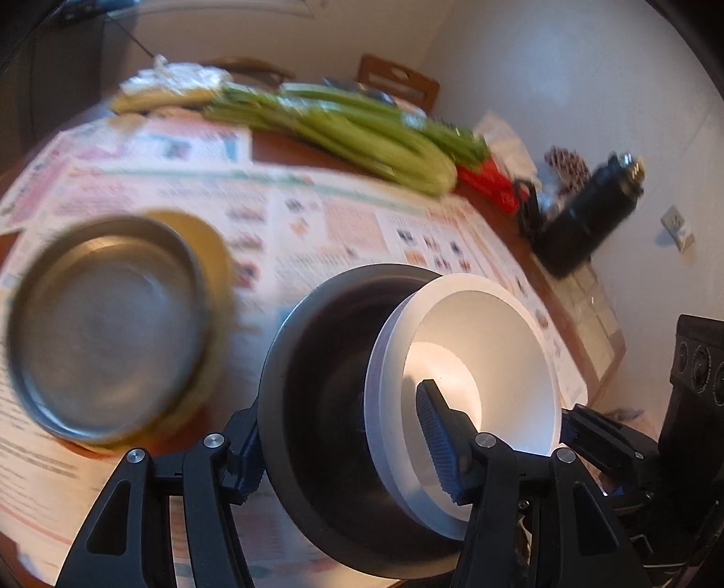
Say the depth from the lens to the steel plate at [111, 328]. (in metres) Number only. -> 0.112
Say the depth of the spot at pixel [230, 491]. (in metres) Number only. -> 0.057
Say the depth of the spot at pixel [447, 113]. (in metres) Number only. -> 1.084
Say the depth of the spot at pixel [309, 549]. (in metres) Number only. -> 0.106
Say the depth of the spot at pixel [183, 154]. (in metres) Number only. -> 0.261
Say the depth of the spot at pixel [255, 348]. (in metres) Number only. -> 0.169
